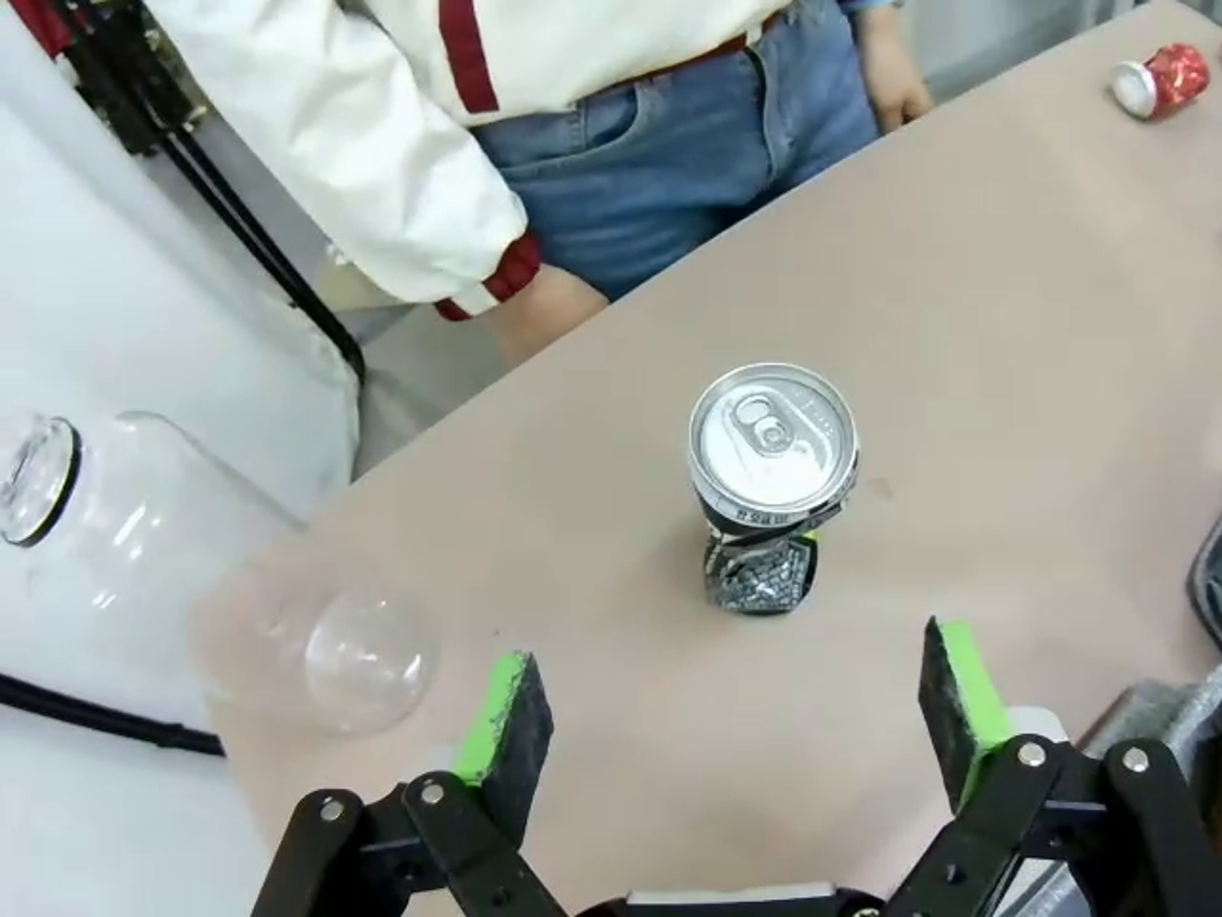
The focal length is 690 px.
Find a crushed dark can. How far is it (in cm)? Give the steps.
Pixel: (774, 449)
Edge pixels: (697, 489), (850, 489)
Size in the image = 850 − 697 = 153 px
Real size ≈ 4.9 cm
Depth = focal length × real size / size in the image = 690 × 4.9 / 153 = 22.1 cm
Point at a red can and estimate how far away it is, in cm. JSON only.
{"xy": [1152, 85], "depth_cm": 37.5}
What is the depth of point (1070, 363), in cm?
33.5
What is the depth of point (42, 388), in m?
0.734
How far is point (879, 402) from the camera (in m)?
0.350
